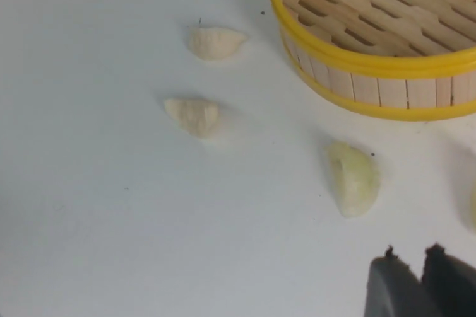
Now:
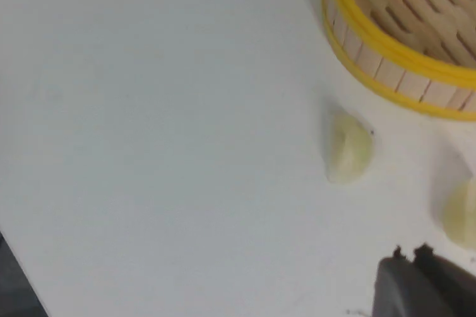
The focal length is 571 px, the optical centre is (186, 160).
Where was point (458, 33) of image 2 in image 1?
[423, 30]
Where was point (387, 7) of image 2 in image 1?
[346, 29]
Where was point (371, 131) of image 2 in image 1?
[371, 153]
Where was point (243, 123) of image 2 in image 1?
[241, 184]
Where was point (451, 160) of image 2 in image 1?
[463, 156]
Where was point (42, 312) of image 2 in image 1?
out of view
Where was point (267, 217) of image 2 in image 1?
[288, 271]
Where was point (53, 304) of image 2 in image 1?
out of view
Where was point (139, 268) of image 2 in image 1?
out of view
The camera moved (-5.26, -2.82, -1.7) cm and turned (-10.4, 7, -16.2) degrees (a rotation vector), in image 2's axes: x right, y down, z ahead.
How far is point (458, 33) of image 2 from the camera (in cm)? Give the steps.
Match in image 1: (423, 30)
Lens distortion: small
With the camera's turn undone = (423, 30) rotated by (10.4, -7, 16.2) degrees = (396, -11)
Parallax in x = 396 − 458 = -62 px
Pixels from centre = 396 − 186 = 210 px
Depth = (focal length × move right − pixels from centre × move ahead) ÷ parallax = (571 × (-5.26) − 210 × (-1.7)) ÷ (-62) = (-3003.46 − (-357)) ÷ (-62) = -2646.46 ÷ (-62) = 42.7 cm
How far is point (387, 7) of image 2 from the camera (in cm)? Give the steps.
Match in image 1: (346, 29)
Lens distortion: small
With the camera's turn undone = (346, 29) rotated by (10.4, -7, 16.2) degrees = (325, -36)
Parallax in x = 325 − 387 = -62 px
Pixels from centre = 325 − 186 = 139 px
Depth = (focal length × move right − pixels from centre × move ahead) ÷ parallax = (571 × (-5.26) − 139 × (-1.7)) ÷ (-62) = (-3003.46 − (-236.3)) ÷ (-62) = -2767.16 ÷ (-62) = 44.6 cm
